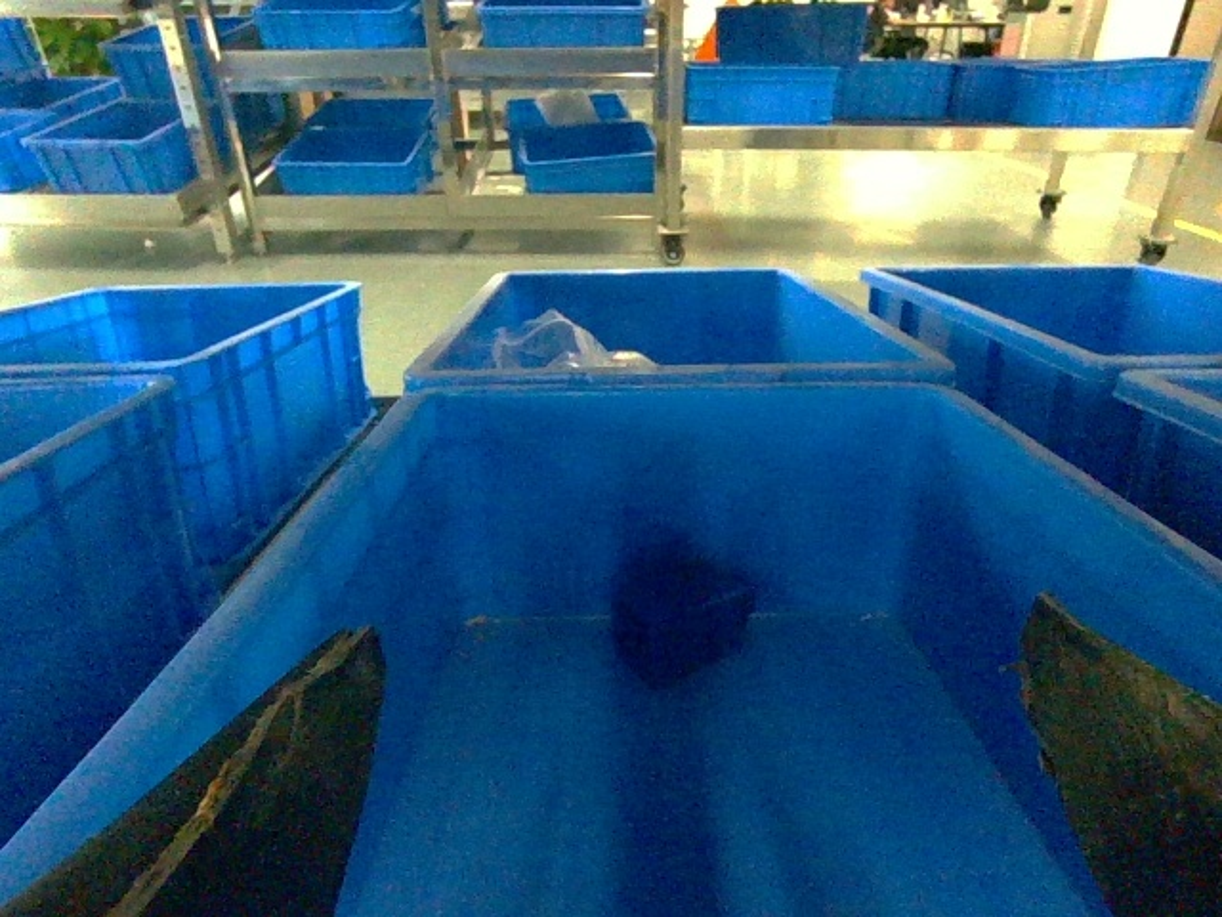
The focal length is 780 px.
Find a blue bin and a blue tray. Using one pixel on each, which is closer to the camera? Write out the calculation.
Blue bin: pixel (829, 342), depth ~ 70.2 cm
Blue tray: pixel (898, 530), depth ~ 47.2 cm
Compare the depths: 47.2 < 70.2
Closer: blue tray
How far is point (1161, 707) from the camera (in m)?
0.077
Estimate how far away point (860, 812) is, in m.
0.359
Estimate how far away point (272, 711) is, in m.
0.077
